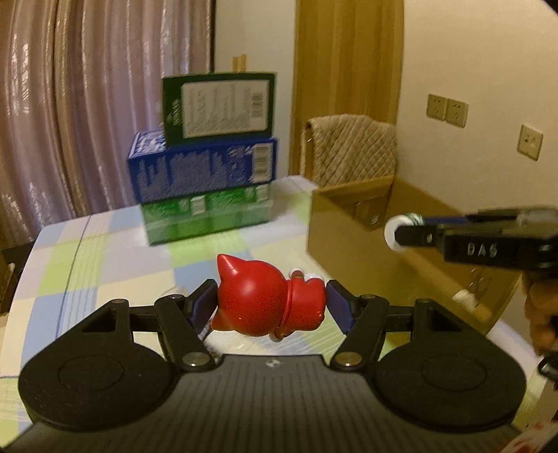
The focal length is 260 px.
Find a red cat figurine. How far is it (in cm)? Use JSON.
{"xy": [260, 302], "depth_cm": 12.9}
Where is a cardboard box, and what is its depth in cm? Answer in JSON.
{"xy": [161, 172], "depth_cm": 41.7}
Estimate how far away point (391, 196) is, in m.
0.52
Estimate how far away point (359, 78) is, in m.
0.75
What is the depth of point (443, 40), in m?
0.61
